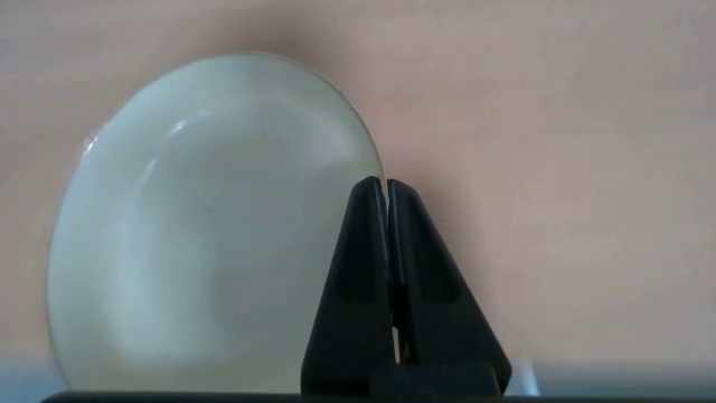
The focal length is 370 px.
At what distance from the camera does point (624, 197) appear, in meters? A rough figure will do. 0.17m
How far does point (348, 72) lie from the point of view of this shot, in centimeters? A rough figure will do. 21cm
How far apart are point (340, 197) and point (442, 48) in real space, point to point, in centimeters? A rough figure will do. 11cm
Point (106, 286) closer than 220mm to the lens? yes
